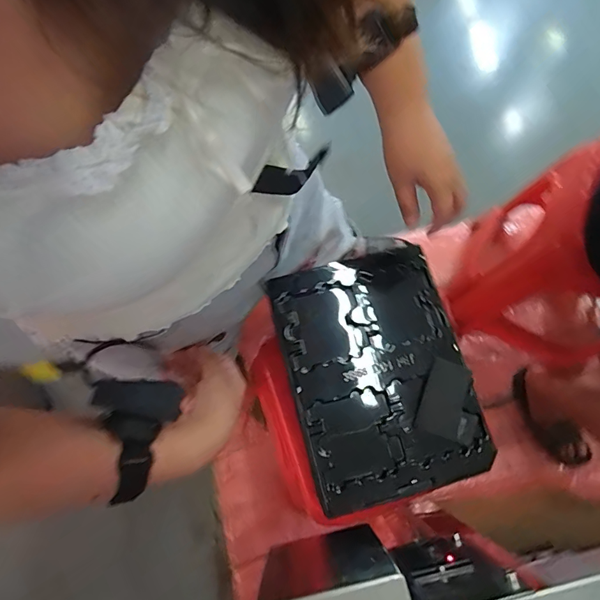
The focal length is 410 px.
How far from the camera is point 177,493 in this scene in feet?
3.628

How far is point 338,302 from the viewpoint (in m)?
0.547

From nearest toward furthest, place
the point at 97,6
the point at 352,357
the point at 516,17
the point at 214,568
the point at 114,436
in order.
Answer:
the point at 97,6 < the point at 114,436 < the point at 352,357 < the point at 214,568 < the point at 516,17

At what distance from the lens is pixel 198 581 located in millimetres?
1020

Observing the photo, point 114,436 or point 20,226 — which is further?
point 114,436

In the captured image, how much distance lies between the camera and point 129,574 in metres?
1.040

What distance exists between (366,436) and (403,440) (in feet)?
0.146

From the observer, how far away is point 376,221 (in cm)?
110.7

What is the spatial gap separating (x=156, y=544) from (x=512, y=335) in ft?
3.470

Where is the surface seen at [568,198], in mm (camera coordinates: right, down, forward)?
(525, -198, 808)

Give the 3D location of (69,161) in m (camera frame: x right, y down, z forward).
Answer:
(-0.087, -0.053, 0.156)

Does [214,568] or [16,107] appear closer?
[16,107]

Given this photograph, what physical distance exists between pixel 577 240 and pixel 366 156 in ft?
1.765

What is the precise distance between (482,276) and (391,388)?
64.5 cm

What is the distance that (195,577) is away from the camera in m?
1.024

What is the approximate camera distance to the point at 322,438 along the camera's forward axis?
0.500 m

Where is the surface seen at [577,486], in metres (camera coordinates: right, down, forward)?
(0.686, 0.461, 1.023)

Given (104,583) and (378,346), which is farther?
(104,583)

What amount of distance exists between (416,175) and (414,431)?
0.981ft

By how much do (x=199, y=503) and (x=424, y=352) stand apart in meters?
0.847

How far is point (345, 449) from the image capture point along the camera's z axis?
0.498 m

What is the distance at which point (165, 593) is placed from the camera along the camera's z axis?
40.29 inches

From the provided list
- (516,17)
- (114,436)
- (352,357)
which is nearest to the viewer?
(114,436)
